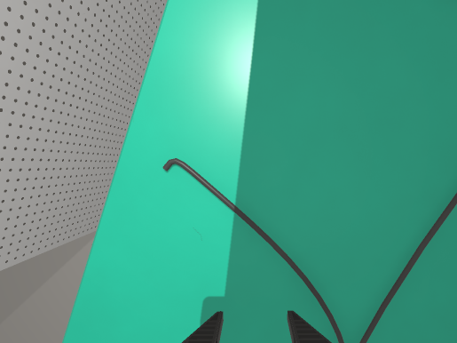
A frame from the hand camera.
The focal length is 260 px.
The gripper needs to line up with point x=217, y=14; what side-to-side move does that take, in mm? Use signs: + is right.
-23
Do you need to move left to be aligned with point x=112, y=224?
Yes
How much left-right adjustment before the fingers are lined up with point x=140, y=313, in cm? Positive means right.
-8.5
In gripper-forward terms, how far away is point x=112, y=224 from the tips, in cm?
1.9
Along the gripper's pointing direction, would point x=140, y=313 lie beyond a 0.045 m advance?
No
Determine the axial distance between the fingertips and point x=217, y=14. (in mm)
20
